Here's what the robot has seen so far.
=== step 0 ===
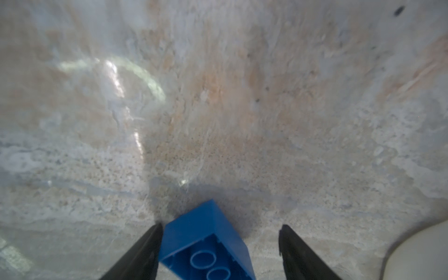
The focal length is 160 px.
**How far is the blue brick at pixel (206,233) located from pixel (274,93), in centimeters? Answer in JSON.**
{"estimate_cm": 6.8}

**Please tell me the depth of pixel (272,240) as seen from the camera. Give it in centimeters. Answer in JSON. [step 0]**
{"estimate_cm": 11.4}

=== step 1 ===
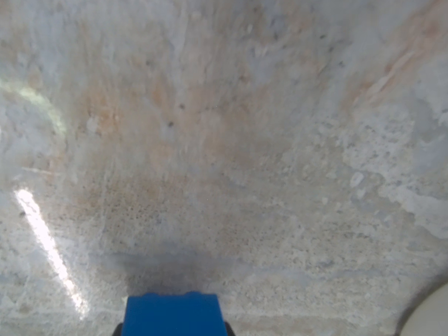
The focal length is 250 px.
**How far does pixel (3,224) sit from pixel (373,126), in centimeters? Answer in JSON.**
{"estimate_cm": 14.1}

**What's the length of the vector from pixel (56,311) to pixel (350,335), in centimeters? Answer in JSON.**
{"estimate_cm": 16.0}

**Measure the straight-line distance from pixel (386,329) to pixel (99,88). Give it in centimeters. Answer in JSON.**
{"estimate_cm": 19.8}

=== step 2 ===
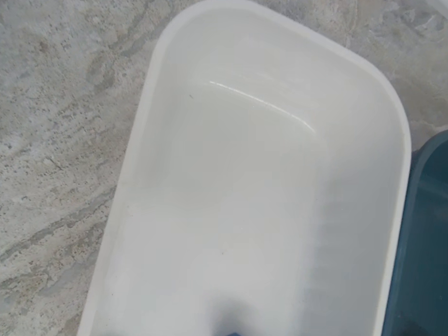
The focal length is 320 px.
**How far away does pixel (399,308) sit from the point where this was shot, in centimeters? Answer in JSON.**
{"estimate_cm": 27.2}

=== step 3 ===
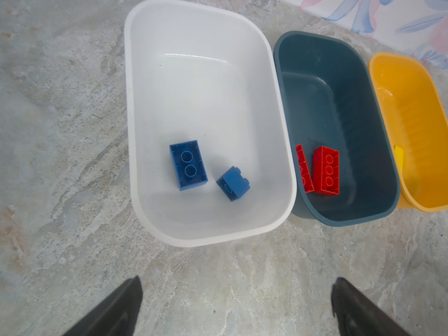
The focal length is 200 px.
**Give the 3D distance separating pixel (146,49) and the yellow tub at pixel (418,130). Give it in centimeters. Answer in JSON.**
{"estimate_cm": 47.7}

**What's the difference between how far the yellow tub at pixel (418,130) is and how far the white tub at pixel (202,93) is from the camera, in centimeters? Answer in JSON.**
{"estimate_cm": 7.6}

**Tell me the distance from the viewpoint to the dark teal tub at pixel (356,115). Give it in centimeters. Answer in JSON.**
{"estimate_cm": 30.7}

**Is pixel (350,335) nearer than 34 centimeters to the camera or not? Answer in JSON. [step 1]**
{"estimate": true}

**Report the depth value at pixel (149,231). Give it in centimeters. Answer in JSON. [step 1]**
{"estimate_cm": 9.1}

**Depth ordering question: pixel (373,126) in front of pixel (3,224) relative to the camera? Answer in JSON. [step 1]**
{"estimate": false}

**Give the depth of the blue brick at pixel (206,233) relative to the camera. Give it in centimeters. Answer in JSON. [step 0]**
{"estimate_cm": 7.3}

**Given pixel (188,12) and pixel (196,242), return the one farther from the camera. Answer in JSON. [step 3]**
{"estimate": "pixel (188,12)"}

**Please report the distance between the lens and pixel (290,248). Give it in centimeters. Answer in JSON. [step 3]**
{"estimate_cm": 26.4}

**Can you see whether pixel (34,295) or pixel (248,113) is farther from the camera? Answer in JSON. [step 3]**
{"estimate": "pixel (248,113)"}

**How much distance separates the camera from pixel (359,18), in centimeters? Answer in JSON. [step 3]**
{"estimate_cm": 42.3}

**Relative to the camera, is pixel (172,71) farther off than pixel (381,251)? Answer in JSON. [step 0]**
{"estimate": false}

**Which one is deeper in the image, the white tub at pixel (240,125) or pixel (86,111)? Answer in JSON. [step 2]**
{"estimate": "white tub at pixel (240,125)"}

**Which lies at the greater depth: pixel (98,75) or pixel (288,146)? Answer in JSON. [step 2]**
{"estimate": "pixel (288,146)"}

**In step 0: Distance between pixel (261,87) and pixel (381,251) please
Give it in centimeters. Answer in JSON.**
{"estimate_cm": 17.7}

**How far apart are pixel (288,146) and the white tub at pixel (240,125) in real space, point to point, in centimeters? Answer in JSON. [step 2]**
{"estimate_cm": 4.1}

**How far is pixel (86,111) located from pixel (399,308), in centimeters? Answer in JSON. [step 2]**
{"estimate_cm": 28.4}

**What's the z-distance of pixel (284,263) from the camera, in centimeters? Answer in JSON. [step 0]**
{"estimate_cm": 8.7}

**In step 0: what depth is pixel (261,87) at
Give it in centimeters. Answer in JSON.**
{"estimate_cm": 7.2}

